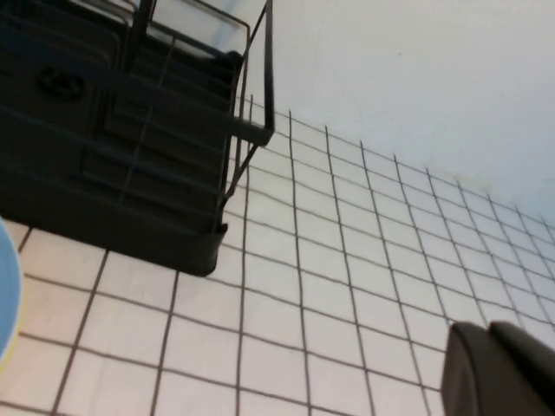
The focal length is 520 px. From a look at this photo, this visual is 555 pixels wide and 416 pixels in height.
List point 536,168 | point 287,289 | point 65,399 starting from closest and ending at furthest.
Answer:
point 65,399 < point 287,289 < point 536,168

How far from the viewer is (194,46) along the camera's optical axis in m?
0.601

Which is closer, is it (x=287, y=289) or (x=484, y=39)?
(x=287, y=289)

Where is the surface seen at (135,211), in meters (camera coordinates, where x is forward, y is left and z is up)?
(0.374, 0.096, 0.002)

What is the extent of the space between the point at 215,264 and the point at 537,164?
51.3 cm

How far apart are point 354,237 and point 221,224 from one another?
190 mm

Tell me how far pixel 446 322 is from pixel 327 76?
313mm

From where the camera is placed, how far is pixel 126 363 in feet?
1.054

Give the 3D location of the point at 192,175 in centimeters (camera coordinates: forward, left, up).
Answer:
(47.0, 7.0, 3.5)

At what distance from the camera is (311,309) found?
42.9 cm

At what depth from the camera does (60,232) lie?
0.366 metres

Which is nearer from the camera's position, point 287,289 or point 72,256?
point 72,256

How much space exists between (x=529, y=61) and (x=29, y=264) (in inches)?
22.48

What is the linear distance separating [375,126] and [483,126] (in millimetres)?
137

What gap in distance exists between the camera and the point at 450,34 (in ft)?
1.942

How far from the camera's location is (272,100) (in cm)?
34.4

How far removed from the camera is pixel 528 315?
1.877ft

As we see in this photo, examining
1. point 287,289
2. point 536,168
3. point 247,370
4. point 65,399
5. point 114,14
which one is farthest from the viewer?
point 536,168

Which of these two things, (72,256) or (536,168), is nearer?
(72,256)

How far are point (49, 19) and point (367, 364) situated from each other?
1.458ft

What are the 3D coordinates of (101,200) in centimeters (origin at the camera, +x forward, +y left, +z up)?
(36.2, 11.6, 0.9)

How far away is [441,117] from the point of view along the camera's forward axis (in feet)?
2.177

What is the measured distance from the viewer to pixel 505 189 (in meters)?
0.740
